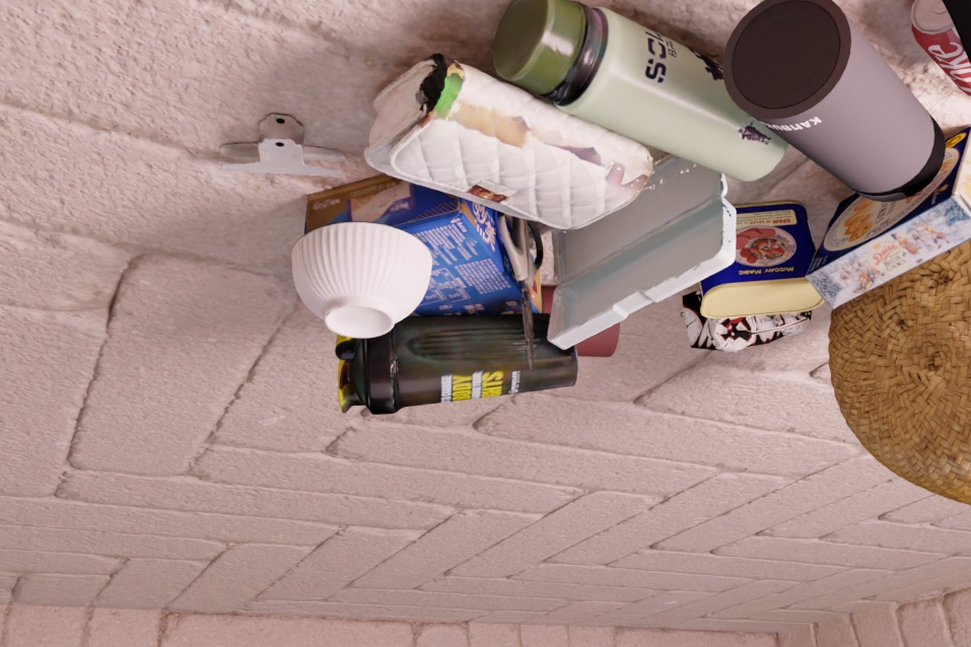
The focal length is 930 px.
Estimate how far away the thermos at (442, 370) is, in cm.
87.1
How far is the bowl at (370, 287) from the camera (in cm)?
77.9
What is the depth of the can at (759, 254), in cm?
88.1
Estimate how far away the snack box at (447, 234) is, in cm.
87.2
